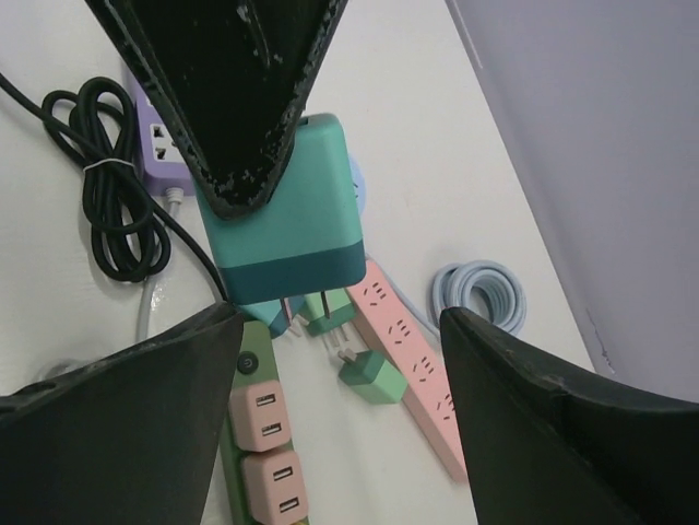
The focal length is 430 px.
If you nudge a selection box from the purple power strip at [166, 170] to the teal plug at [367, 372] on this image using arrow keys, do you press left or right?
Right
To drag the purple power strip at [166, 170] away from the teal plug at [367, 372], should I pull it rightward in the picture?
No
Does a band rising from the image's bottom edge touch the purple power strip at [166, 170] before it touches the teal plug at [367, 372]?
No
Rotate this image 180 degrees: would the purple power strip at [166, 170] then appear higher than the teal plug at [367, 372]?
No
